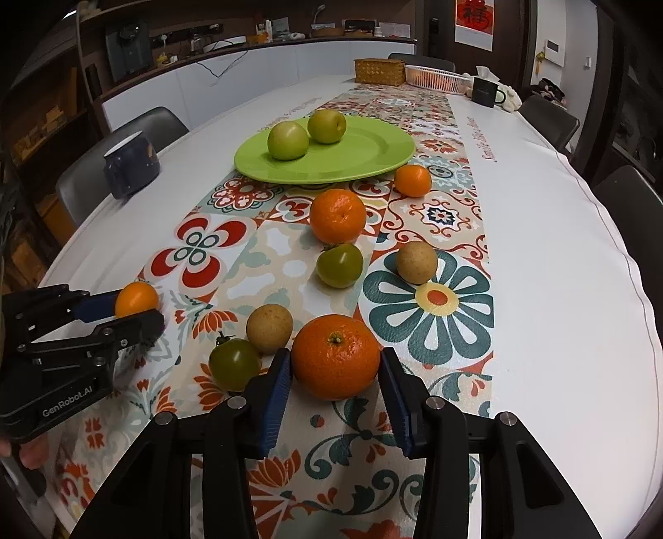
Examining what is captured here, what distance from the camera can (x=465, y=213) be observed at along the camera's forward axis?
21.1 centimetres

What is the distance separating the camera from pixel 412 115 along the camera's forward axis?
410 millimetres

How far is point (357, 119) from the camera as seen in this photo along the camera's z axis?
0.325 metres

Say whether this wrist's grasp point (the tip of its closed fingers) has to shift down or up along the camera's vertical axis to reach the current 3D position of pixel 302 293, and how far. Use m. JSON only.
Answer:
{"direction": "up", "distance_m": 0.031}

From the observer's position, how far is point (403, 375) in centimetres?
9.0

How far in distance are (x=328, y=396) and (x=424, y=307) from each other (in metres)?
0.084

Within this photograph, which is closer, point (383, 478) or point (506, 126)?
point (383, 478)

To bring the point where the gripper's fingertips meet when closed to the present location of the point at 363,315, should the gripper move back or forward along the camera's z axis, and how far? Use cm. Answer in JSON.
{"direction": "forward", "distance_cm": 2.4}

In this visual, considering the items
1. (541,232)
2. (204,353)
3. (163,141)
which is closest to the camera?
(204,353)

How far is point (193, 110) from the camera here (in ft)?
2.792

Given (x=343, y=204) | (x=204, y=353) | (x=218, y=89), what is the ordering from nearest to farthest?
(x=204, y=353) < (x=343, y=204) < (x=218, y=89)

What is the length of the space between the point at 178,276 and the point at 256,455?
0.170 meters

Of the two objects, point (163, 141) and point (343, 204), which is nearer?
point (343, 204)

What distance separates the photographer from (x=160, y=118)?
1.368 feet

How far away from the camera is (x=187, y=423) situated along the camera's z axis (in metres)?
0.065

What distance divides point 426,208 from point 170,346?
235 mm

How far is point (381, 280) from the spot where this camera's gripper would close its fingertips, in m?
0.063

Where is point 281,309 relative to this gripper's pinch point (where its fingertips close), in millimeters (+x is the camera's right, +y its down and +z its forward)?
(-30, -24, 8)

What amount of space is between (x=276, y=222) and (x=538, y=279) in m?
0.230

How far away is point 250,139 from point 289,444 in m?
0.351

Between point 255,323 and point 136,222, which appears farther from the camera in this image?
point 136,222

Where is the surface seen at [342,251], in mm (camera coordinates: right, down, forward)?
(4, -20, 152)

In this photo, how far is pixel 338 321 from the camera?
0.368 ft

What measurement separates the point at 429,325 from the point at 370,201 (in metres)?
0.128

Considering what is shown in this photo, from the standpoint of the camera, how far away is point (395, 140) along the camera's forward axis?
27.6cm

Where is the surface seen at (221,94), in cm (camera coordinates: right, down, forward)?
(-58.9, -99.0, 95.5)

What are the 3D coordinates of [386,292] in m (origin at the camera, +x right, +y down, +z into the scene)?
(0.033, 0.004, 0.163)
